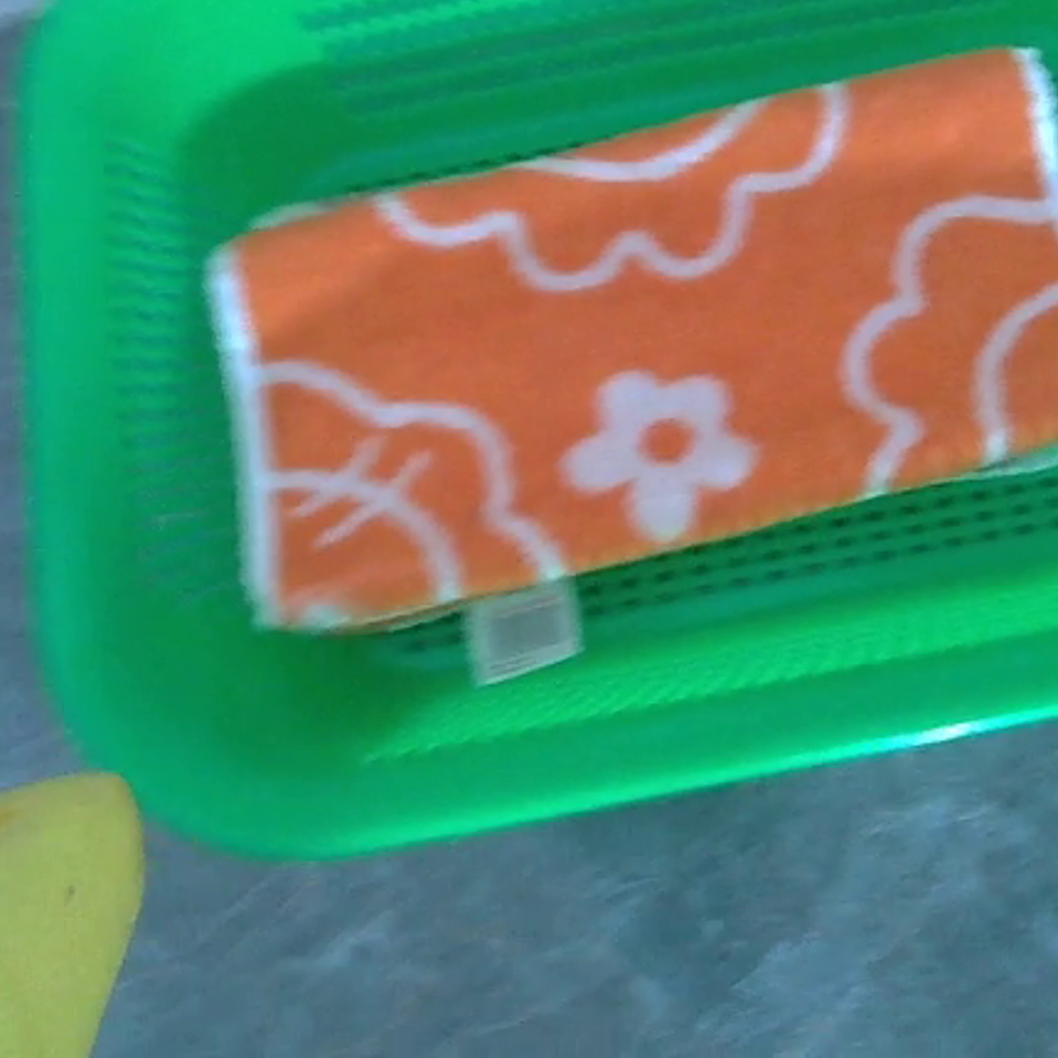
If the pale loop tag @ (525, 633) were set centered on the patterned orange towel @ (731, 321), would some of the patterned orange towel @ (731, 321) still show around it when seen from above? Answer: Yes.
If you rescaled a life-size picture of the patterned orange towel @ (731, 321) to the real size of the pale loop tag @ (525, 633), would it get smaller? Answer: Yes.
